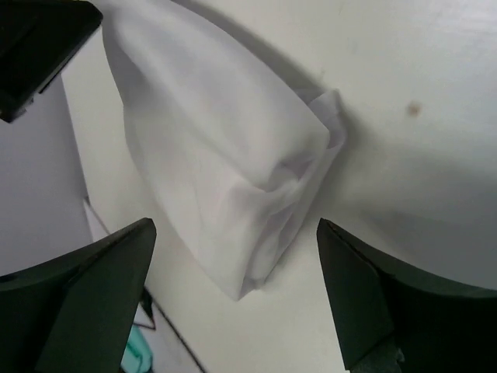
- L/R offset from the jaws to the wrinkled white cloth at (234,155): left: 0.1 inches
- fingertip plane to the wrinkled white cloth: 1.9 inches
